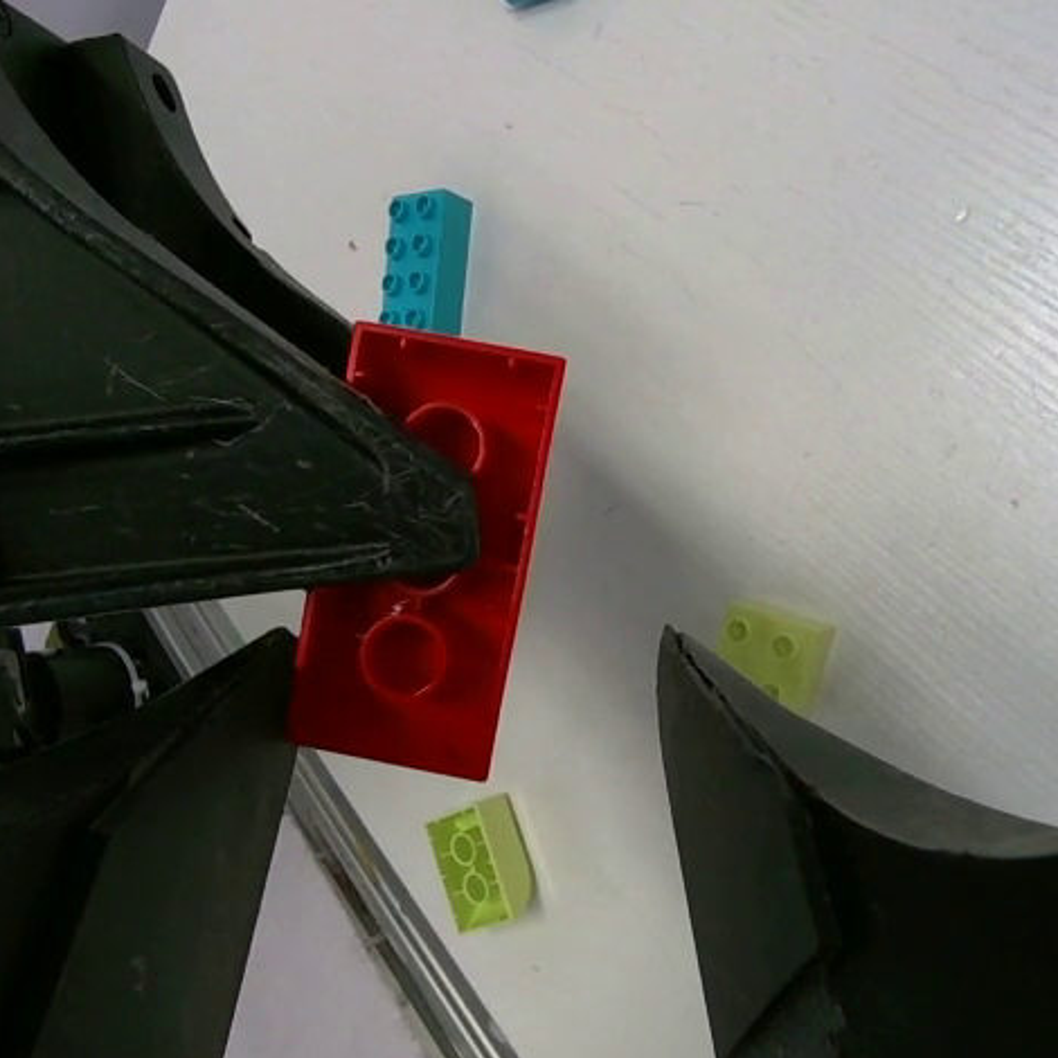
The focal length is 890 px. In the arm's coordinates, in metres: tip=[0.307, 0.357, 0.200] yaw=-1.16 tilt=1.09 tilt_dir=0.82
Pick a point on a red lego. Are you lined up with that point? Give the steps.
Red lego: pixel (399, 680)
Going straight down, the gripper lands at: (481, 651)
Error right in the image ~ 0.002 m
Error up in the image ~ -0.004 m
Image right, in the arm's axes = (cos(yaw), sin(yaw)) = (cos(-1.16), sin(-1.16)) = (0.399, -0.917)
Image up, in the arm's axes = (-sin(yaw), cos(yaw)) = (0.917, 0.399)
Move = error right * image right + error up * image up = 0.002 * (0.399, -0.917) + (-0.004) * (0.917, 0.399) = (-0.003, -0.003) m
Goal = tip + move = (0.307, 0.357) + (-0.003, -0.003) = (0.304, 0.354) m
Length of the move = sqrt((-0.003)**2 + (-0.003)**2) = 0.004 m
Lined up (within 0.02 m)? 0.004 < 0.02, so yes
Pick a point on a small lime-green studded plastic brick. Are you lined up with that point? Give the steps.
Small lime-green studded plastic brick: pixel (485, 867)
Going straight down, the gripper lands at: (481, 651)
Error right in the image ~ -0.134 m
Error up in the image ~ -0.097 m
Image right, in the arm's axes = (cos(yaw), sin(yaw)) = (cos(-1.16), sin(-1.16)) = (0.399, -0.917)
Image up, in the arm's axes = (-sin(yaw), cos(yaw)) = (0.917, 0.399)
Move = error right * image right + error up * image up = -0.134 * (0.399, -0.917) + (-0.097) * (0.917, 0.399) = (-0.142, 0.084) m
Goal = tip + move = (0.307, 0.357) + (-0.142, 0.084) = (0.165, 0.441) m
Length of the move = sqrt((-0.142)**2 + 0.084**2) = 0.165 m
Lined up (within 0.02 m)? 0.165 >= 0.02, so no
